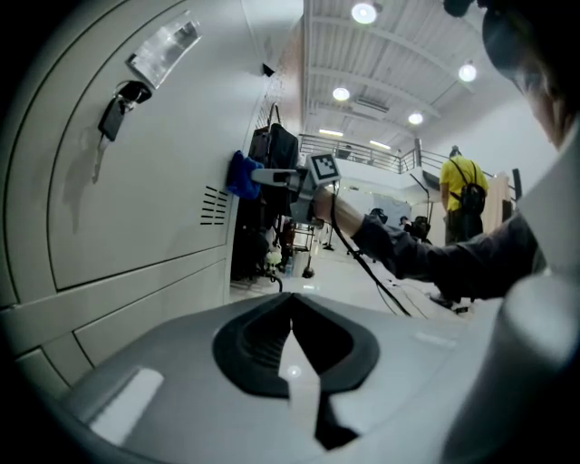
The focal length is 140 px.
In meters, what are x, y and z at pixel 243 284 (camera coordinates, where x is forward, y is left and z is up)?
(1.018, 0.371, -0.424)

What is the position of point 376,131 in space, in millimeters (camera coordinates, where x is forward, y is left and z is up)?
(3503, -2874, 3301)

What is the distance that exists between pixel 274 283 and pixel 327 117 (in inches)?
196.34

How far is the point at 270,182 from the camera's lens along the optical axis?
25.5cm

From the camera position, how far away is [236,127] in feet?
0.705

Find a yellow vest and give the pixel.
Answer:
(452, 175)

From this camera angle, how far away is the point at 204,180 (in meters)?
0.175

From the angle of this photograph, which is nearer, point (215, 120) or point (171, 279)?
point (171, 279)

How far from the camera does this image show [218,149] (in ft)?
0.619

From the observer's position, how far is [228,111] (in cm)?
17.8

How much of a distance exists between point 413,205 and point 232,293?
517.4 cm

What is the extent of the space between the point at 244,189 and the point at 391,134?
5.683 meters

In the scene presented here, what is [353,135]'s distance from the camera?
3770 mm

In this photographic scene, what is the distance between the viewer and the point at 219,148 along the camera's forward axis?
0.189 m

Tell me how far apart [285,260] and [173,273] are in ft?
3.977

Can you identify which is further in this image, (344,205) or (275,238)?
(275,238)

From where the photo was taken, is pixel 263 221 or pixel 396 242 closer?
pixel 396 242

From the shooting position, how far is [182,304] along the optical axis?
5.93 inches
